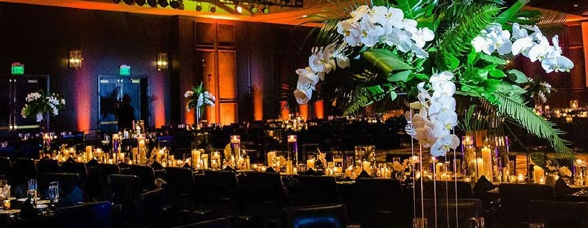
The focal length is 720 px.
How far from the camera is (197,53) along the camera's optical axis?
16735mm

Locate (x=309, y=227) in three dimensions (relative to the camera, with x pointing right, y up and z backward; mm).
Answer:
(78, -573, -3623)

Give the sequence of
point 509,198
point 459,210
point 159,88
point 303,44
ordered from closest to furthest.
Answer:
1. point 303,44
2. point 459,210
3. point 509,198
4. point 159,88

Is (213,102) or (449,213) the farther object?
(213,102)

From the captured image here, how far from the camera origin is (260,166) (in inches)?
283

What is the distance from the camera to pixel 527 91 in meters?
2.39

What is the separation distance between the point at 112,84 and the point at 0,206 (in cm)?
1035

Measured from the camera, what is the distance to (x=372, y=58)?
2.10 meters

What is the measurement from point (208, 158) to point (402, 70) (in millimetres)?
5580

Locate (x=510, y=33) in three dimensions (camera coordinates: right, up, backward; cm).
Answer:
(69, 25, -224)

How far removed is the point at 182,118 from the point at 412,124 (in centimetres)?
1468

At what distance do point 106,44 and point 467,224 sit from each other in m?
12.8

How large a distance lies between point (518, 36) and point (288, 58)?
54.9 ft

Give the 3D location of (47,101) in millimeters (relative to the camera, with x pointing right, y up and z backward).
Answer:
(-4241, 217, -12621)

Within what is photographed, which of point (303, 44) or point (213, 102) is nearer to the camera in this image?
point (303, 44)

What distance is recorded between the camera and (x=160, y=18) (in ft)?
53.0

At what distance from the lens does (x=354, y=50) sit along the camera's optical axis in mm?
2256

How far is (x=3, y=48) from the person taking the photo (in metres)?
13.6

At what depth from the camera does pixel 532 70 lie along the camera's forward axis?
20957 mm

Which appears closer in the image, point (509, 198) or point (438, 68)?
point (438, 68)

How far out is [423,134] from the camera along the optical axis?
195 centimetres

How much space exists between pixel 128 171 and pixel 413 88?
5.15 metres

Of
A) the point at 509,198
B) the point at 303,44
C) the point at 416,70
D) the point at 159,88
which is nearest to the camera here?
the point at 416,70
